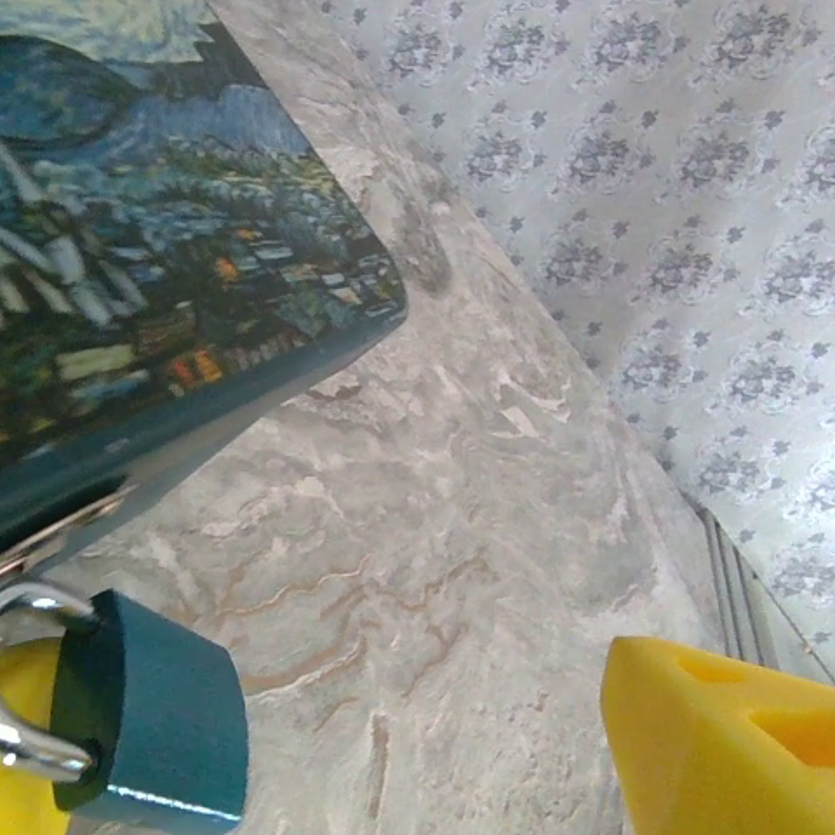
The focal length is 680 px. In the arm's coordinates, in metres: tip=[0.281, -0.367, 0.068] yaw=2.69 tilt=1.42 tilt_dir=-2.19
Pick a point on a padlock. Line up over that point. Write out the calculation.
Padlock: pixel (157, 714)
Spot straight below the gripper: (115, 784)
Error right in the image ≈ -0.024 m (as if seen from straight overhead; perspective puts the point's pixel right of the landing spot)
Error up in the image ≈ -0.014 m (as if seen from straight overhead; perspective puts the point's pixel above the landing spot)
Image right, in the arm's axes = (cos(yaw), sin(yaw)) = (cos(2.69), sin(2.69)) = (-0.900, 0.436)
Image up, in the arm's axes = (-sin(yaw), cos(yaw)) = (-0.436, -0.900)
Move = error right * image right + error up * image up = -0.024 * (-0.900, 0.436) + (-0.014) * (-0.436, -0.900) = (0.028, 0.002) m
Target = tip + move = (0.281, -0.367) + (0.028, 0.002) = (0.309, -0.365) m
Distance to move = sqrt(0.028^2 + 0.002^2) = 0.028 m
Lined up to begin with (within 0.02 m)? 0.028 >= 0.02, so no
